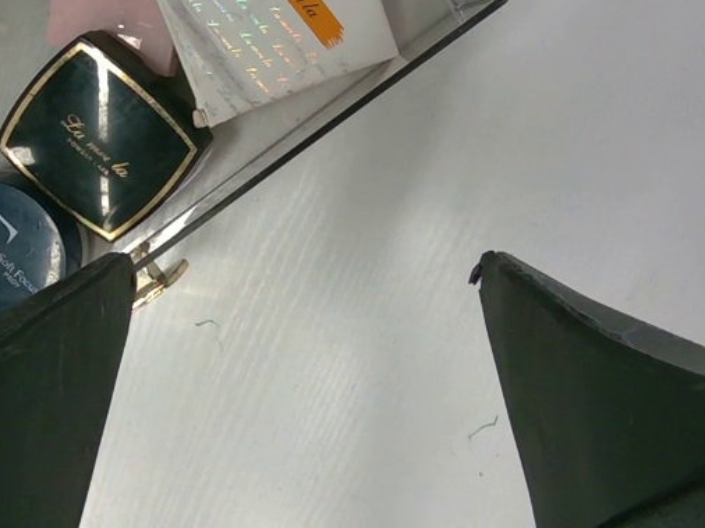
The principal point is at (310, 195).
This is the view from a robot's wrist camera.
Describe the black square compact's position with the gripper's fingertips as the reference point: three values x, y, z in m, camera axes x right, y up, z backward. Answer: [-0.078, 0.040, -0.080]
